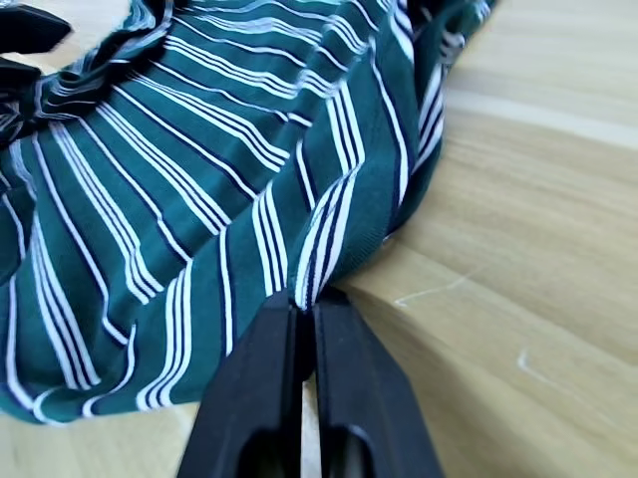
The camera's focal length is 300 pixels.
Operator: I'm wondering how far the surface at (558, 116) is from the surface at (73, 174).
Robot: 10.6 inches.
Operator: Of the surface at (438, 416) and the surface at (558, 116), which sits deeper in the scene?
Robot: The surface at (558, 116).
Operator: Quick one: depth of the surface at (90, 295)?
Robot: 5.8 inches.
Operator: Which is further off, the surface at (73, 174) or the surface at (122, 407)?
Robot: The surface at (73, 174).
